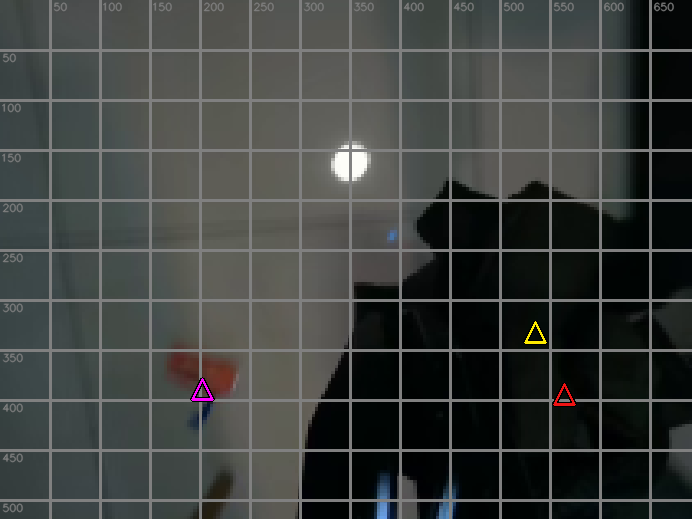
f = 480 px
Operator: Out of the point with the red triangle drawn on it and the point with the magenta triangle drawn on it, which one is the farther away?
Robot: The point with the magenta triangle drawn on it
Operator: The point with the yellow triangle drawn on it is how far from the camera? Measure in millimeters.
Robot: Approximately 111 millimeters
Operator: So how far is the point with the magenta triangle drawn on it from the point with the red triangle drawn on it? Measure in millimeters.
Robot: Approximately 649 millimeters
